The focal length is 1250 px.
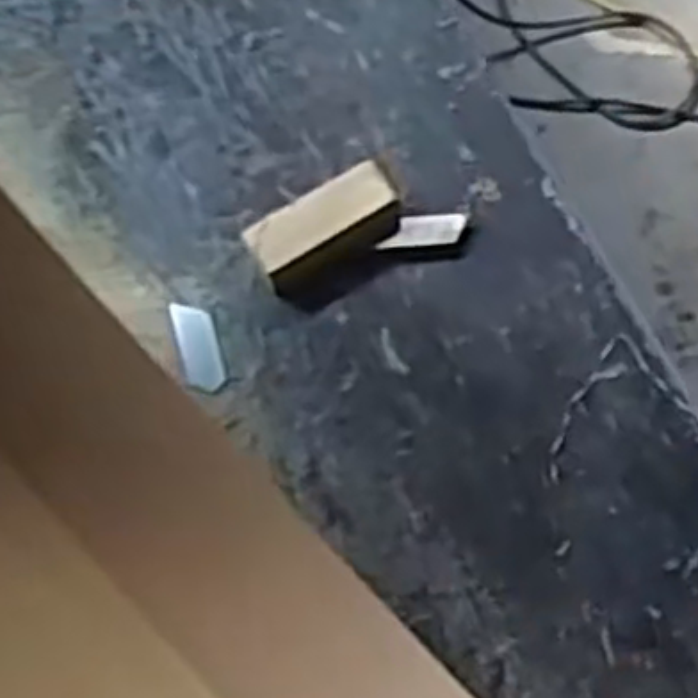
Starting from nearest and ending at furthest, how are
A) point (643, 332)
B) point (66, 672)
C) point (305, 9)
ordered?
point (66, 672) < point (643, 332) < point (305, 9)

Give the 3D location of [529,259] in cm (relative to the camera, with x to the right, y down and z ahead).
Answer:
(9.3, -4.6, 63.8)

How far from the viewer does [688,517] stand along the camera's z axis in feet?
1.911

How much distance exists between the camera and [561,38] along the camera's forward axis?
154.2 cm

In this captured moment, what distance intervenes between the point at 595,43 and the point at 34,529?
1.184m

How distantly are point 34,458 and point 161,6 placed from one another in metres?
0.293

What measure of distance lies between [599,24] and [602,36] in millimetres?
18

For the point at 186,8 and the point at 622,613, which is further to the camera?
the point at 186,8

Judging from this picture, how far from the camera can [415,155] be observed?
668 mm

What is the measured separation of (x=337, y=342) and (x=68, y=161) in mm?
183

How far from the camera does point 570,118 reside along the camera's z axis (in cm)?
151.1

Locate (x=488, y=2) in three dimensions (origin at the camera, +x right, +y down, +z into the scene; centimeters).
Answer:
(17.5, -43.6, 154.9)

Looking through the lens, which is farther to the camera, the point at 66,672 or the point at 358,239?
the point at 358,239

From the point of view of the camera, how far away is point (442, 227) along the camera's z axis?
65.1 centimetres

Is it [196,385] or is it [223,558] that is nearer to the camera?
[223,558]

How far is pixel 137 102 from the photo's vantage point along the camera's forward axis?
0.693 meters

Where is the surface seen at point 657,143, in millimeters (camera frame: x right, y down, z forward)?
(376, -250, 1492)

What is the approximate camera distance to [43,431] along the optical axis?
0.561m

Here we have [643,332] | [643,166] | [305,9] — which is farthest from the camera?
[643,166]

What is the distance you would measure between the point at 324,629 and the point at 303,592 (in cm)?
1.9

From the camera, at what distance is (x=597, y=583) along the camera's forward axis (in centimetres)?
57.8

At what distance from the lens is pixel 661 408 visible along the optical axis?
0.603 metres

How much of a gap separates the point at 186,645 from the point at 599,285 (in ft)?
0.877
